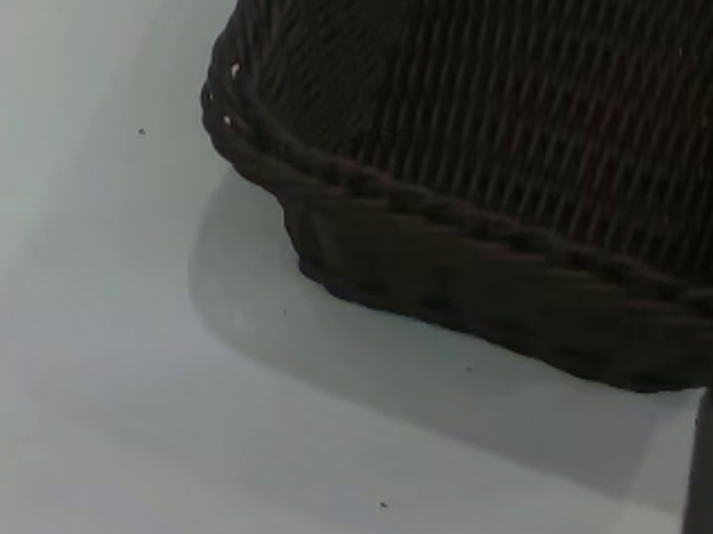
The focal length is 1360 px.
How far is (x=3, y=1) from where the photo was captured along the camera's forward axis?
0.52 meters

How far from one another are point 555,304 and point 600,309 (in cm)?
1.8

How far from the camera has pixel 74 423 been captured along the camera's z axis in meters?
0.43

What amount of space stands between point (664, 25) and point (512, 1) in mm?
56

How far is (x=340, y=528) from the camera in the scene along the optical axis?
16.59 inches

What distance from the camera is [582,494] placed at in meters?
0.43

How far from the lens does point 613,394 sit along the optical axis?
1.469ft

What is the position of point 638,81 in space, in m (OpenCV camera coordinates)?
(0.102, -0.067, 0.500)

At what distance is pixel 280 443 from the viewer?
43.4cm

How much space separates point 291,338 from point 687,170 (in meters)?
0.15

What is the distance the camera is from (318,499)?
16.75 inches

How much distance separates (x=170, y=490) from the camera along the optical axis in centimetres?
42.5

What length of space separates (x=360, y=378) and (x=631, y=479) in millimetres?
88

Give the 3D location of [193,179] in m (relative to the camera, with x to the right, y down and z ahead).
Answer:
(-0.058, -0.031, 0.480)

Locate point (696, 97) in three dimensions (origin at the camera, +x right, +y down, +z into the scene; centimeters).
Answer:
(12.1, -6.1, 49.8)

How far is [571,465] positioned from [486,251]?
105 mm

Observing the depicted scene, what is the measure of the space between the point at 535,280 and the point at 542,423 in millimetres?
89

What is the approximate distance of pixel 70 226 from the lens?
46.9 cm
